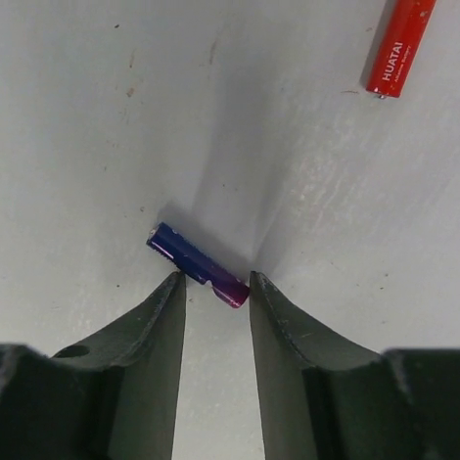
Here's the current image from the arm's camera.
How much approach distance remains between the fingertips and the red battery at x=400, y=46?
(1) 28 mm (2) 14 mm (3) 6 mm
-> 1
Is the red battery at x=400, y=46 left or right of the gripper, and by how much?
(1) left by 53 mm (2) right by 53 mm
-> 2
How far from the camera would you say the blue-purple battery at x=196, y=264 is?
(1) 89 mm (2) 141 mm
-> 2
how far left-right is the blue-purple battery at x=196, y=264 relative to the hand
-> left by 7 mm
